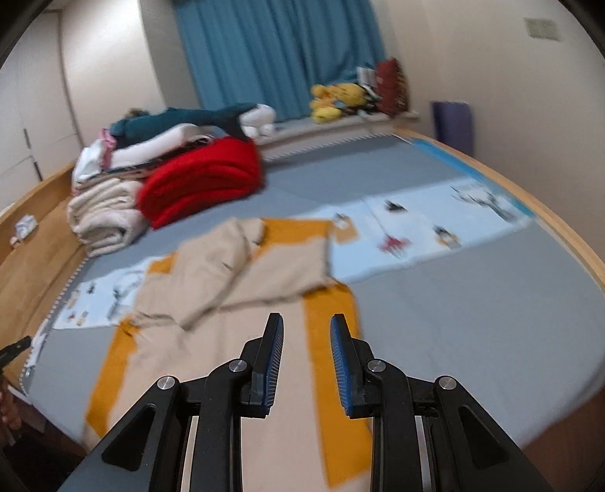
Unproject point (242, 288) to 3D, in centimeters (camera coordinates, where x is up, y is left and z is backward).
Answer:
(-9.0, 12.8, -50.1)

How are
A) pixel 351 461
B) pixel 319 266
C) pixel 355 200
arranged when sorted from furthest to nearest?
1. pixel 355 200
2. pixel 319 266
3. pixel 351 461

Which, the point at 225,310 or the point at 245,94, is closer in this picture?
the point at 225,310

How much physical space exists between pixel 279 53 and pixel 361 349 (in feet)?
7.001

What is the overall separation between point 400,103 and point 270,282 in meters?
1.268

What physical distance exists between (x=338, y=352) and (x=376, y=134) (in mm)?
1439

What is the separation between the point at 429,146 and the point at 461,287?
78.6 cm

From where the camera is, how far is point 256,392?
0.223 feet

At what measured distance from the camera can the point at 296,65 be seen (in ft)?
5.093

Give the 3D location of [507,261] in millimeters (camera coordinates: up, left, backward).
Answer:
(-26, -427, -367)

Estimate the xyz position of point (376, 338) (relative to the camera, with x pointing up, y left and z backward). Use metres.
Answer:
(-0.143, -0.116, -0.345)

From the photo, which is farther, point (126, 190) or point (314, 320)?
point (126, 190)

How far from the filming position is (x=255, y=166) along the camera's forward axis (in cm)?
96.7

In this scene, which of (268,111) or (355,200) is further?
(268,111)

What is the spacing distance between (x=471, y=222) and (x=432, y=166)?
39.2 cm

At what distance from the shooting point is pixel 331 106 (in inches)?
49.21

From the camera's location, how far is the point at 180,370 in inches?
13.76

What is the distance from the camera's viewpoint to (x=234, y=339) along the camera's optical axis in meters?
0.397

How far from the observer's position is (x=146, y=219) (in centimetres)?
99.4

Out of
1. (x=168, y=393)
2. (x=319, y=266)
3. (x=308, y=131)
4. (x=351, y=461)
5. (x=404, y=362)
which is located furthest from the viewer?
(x=308, y=131)

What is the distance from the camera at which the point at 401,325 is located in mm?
351

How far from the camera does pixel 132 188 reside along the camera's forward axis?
91.6 cm

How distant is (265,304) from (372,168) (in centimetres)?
69.7
